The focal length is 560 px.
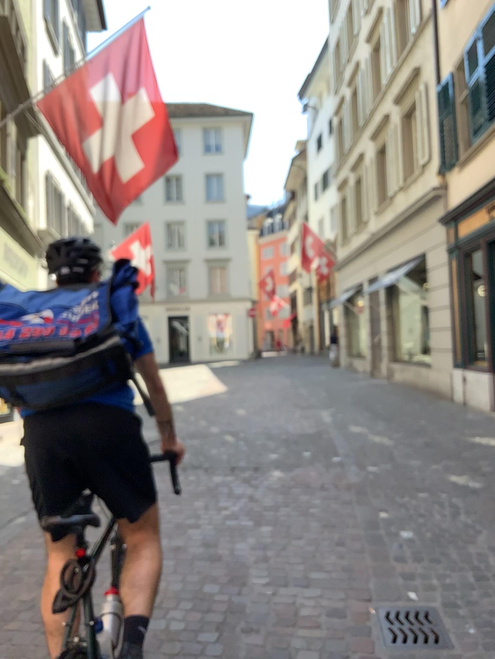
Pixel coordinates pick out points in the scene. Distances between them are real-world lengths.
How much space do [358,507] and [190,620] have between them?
197cm

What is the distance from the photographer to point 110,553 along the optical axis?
5.38 ft

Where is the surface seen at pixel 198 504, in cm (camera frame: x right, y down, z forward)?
(-41, 145, 456)

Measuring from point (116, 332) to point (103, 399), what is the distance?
212mm

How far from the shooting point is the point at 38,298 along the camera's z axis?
190 centimetres

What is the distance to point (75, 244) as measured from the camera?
2188mm

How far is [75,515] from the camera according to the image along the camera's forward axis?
162 cm

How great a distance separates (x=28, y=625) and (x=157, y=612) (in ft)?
2.13

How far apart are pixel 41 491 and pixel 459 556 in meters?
2.81

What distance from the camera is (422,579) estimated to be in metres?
3.21

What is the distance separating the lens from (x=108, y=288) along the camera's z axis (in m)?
1.79

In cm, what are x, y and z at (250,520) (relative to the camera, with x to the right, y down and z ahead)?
(1, 145, 418)

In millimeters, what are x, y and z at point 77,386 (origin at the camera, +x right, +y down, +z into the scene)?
(-497, 170, 1617)

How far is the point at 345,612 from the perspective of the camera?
2.87m

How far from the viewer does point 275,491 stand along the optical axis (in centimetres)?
484

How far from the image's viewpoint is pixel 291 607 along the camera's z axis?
2.92 meters
